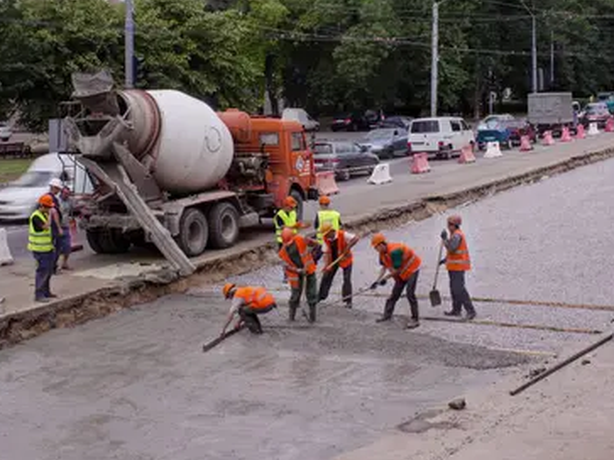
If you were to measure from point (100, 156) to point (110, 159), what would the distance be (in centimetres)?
25

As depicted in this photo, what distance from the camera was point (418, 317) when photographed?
14.3 metres

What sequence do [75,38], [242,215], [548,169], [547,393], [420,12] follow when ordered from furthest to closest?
[420,12], [75,38], [548,169], [242,215], [547,393]

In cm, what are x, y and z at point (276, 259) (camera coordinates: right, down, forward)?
(-62, 60, 2048)

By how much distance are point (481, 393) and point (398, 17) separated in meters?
60.5

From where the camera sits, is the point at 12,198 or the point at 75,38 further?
the point at 75,38

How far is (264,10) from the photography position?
6556 cm

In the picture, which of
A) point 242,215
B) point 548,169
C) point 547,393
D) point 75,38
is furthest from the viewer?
point 75,38

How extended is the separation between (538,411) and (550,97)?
4651 centimetres

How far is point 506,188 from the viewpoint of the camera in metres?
31.6

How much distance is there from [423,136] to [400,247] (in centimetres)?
2946

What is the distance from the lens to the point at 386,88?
71.6m

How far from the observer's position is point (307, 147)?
23.9 m

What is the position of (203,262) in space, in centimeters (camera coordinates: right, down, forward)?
(-191, 61, 1869)

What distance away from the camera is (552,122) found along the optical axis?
54203 mm

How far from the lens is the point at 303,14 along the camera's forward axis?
237 feet

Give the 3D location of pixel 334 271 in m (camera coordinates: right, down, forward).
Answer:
(0.41, 0.63, 15.36)

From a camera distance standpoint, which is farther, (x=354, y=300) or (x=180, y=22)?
(x=180, y=22)

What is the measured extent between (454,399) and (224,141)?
36.2 ft

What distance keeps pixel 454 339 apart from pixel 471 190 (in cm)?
1663

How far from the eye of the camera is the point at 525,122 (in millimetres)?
52117

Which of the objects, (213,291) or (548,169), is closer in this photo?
(213,291)

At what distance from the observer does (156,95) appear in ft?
63.1
